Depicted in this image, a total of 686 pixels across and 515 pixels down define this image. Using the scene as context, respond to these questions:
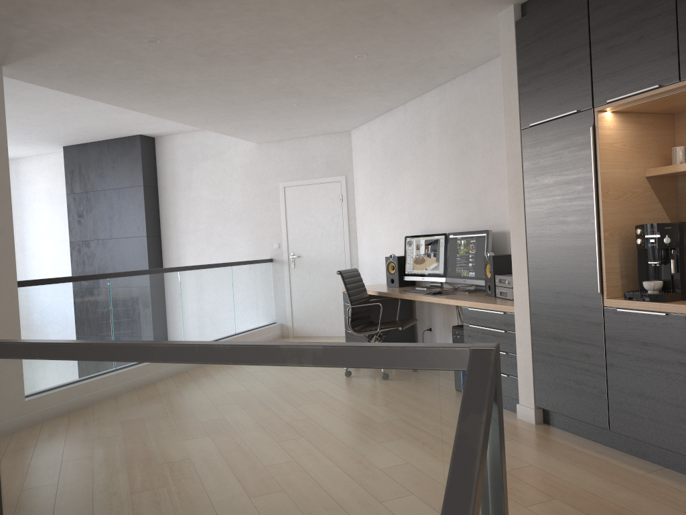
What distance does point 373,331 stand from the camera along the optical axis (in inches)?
213

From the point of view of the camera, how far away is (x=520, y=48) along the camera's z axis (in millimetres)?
3767

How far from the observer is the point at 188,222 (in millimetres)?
8734

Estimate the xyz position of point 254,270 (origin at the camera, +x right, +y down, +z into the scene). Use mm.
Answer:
(-1159, 172, 7815)

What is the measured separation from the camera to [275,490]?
1446mm

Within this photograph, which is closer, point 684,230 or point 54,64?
point 684,230

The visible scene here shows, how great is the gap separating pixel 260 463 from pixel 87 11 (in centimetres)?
314

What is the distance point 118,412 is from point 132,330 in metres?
4.30

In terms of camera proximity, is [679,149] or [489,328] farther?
[489,328]

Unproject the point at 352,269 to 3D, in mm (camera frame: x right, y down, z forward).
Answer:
(95, 122, 5834)

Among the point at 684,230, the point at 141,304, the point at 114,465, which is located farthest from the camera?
the point at 141,304

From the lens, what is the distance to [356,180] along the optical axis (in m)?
7.66

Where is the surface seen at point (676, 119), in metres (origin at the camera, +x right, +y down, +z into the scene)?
(1.94, -0.80, 3.45)

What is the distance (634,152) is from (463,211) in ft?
7.26

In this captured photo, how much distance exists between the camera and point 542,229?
3685mm

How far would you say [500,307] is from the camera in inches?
162

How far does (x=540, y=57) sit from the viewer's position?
3609 mm

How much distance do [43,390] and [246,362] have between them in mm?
716

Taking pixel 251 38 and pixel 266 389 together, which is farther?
pixel 251 38

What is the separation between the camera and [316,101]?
6044 mm

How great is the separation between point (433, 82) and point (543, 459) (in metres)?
3.61

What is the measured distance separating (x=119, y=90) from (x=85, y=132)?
3.46m

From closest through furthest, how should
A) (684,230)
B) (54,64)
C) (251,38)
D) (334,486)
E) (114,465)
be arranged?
1. (334,486)
2. (114,465)
3. (684,230)
4. (251,38)
5. (54,64)
